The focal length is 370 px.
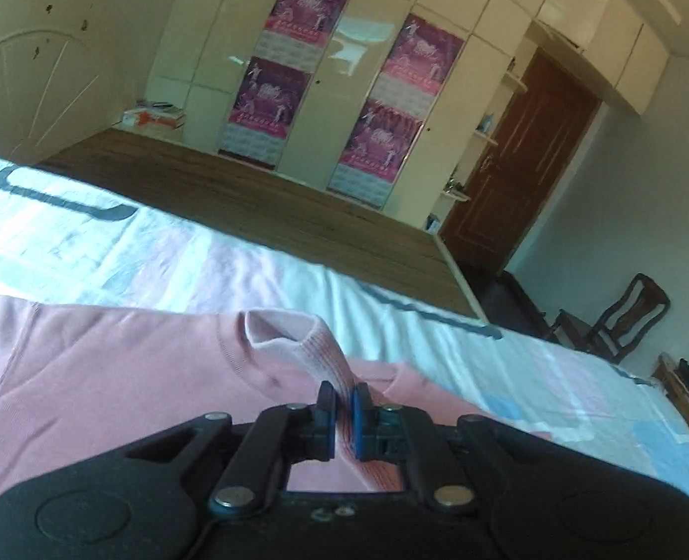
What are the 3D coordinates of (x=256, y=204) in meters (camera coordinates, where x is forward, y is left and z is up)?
(1.458, 0.355, 0.307)

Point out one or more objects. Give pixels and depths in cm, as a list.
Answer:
- pink garment (104,372): 23.2 cm
- bed (165,262): 37.1 cm

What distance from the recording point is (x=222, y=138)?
2169 millimetres

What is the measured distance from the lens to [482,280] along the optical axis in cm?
315.2

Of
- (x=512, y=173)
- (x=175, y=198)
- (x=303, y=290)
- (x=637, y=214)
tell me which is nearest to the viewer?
(x=303, y=290)

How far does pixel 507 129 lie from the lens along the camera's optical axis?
8.951 feet

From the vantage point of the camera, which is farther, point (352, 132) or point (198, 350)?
point (352, 132)

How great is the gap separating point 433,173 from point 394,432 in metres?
2.543

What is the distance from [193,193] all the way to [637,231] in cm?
289.2

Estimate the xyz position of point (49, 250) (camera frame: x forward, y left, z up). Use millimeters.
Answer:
(300, 311, 37)

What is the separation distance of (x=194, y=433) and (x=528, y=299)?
3.445 metres

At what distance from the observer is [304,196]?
172.9 centimetres

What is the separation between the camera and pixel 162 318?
30.0cm

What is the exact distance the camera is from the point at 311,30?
1.861 metres

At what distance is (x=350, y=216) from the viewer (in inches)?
69.54

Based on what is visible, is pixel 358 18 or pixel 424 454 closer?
pixel 424 454

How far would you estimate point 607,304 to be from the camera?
225.7 centimetres

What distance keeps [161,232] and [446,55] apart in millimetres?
2270
